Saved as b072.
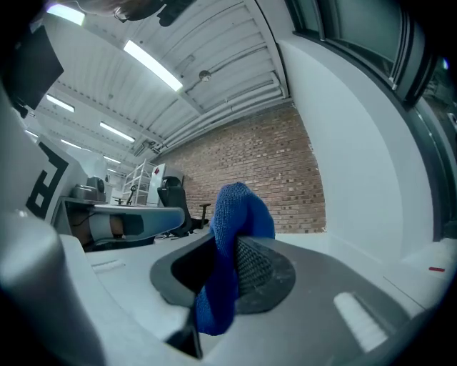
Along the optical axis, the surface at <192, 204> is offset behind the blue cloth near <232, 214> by 1.914 m.
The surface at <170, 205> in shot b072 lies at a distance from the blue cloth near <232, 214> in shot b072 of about 1.311 m.
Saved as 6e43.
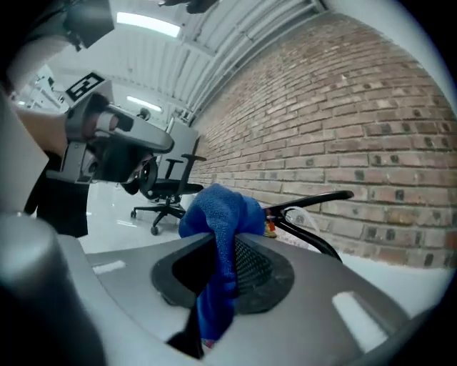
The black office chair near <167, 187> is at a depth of 0.812 m.
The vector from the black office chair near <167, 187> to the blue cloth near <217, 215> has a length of 0.856 m.
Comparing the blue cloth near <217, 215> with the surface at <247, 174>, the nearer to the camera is the blue cloth near <217, 215>.
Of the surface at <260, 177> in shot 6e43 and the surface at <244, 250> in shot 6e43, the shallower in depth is the surface at <244, 250> in shot 6e43.
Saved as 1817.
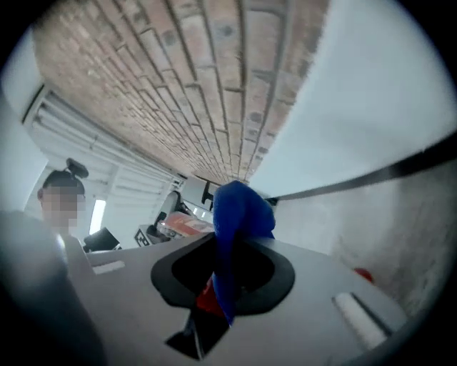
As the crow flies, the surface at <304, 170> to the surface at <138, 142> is 1.631 m.
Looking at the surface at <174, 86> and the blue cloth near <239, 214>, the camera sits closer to the blue cloth near <239, 214>.
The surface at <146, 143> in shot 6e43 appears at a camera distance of 0.104 m.
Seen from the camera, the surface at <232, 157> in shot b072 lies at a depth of 1.819 m.
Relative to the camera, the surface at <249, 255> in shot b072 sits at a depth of 0.073 m.
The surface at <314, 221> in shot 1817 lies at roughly 0.408 m from the camera.
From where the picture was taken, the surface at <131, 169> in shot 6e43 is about 0.117 m away.
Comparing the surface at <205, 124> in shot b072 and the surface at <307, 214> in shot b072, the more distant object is the surface at <205, 124> in shot b072.
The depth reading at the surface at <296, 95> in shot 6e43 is 0.464 m.
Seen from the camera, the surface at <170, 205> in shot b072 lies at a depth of 1.183 m.
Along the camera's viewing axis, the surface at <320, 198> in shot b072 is 1.019 m out.
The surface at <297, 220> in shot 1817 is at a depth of 0.551 m.
